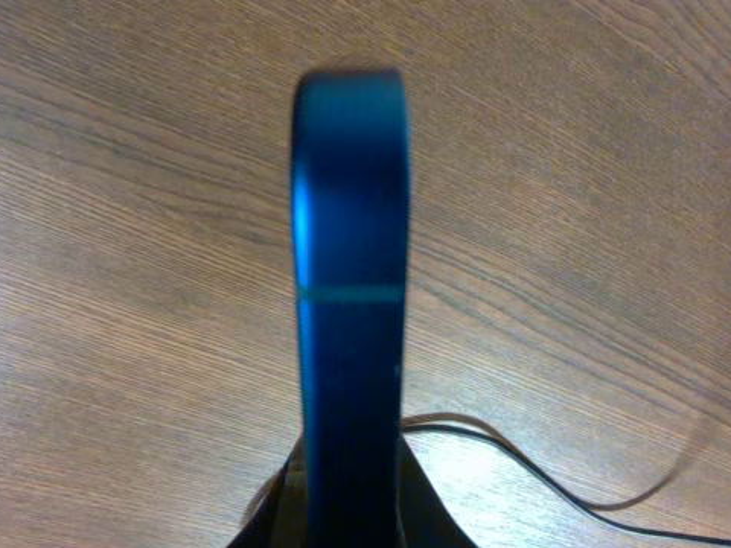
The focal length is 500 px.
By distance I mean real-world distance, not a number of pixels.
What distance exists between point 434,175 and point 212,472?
0.201m

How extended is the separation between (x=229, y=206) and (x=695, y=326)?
28.6cm

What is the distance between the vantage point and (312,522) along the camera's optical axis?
2.48 inches

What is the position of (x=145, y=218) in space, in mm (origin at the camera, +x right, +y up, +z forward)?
(-103, 26, 229)

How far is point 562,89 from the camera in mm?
251

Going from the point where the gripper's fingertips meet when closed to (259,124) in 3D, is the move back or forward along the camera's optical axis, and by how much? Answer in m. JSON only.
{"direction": "forward", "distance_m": 0.133}

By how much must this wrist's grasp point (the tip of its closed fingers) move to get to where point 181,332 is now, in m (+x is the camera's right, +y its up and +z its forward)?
(-0.090, 0.004, 0.152)

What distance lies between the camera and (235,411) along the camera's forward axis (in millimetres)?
264

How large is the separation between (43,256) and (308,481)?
0.218 meters

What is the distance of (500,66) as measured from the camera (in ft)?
0.795

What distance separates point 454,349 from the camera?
0.279 meters

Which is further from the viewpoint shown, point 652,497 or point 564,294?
point 652,497

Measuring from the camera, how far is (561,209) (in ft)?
0.880

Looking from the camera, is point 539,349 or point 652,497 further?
point 652,497

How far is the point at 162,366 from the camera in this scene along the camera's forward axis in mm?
250

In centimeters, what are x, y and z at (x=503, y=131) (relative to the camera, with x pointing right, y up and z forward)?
(7.0, 7.2, 25.1)

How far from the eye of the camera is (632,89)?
258mm

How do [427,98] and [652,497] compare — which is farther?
[652,497]

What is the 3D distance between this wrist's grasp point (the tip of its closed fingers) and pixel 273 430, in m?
0.190

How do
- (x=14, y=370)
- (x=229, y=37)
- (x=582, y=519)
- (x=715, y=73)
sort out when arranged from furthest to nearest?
(x=582, y=519), (x=715, y=73), (x=14, y=370), (x=229, y=37)

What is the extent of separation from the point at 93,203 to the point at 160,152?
39 mm

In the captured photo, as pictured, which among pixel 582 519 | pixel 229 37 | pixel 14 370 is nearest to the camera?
pixel 229 37

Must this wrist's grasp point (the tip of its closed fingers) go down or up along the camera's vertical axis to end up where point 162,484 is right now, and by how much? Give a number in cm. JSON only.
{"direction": "down", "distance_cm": 8.2}

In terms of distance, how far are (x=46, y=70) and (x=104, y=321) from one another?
0.376 ft

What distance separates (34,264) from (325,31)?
0.172 metres

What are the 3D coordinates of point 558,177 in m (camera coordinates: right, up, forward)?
(0.102, 0.051, 0.263)

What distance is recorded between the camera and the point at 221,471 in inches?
10.71
